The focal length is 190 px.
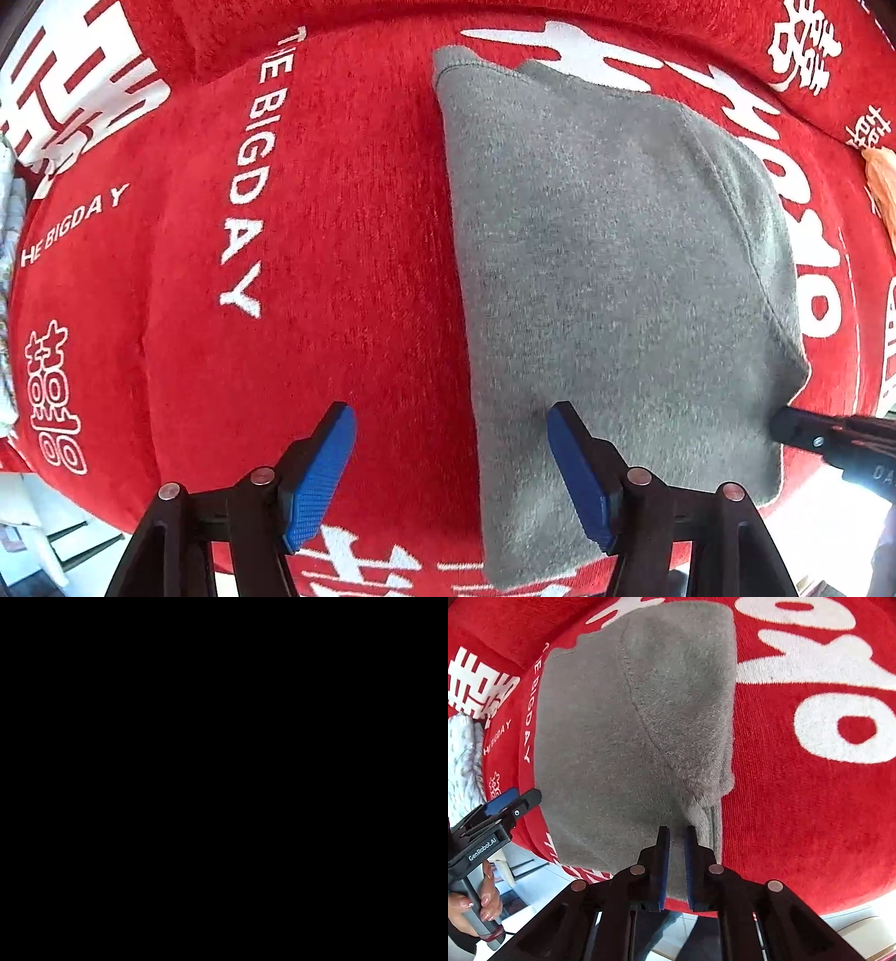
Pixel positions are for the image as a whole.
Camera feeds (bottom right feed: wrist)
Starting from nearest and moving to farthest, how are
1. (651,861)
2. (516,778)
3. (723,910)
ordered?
(723,910), (651,861), (516,778)

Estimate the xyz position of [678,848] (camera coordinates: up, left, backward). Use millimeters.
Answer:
(-53, -5, -140)

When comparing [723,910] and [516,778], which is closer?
[723,910]

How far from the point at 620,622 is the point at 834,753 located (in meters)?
0.235

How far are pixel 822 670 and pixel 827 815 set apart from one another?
114 millimetres

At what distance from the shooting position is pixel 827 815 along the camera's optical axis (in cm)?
11.1

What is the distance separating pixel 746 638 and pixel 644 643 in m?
0.086

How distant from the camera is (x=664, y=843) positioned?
0.105 m

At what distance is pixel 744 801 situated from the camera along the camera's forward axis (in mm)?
137

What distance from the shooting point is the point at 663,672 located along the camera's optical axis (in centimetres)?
13.2

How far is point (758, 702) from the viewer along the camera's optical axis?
4.82 inches

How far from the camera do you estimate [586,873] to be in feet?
0.757

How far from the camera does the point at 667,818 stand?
14.2cm

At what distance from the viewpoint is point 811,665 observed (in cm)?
9.9

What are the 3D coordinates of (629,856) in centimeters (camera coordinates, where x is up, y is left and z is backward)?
(-6.8, 3.7, -15.6)

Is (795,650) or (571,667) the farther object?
(571,667)

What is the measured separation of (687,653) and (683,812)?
0.120m
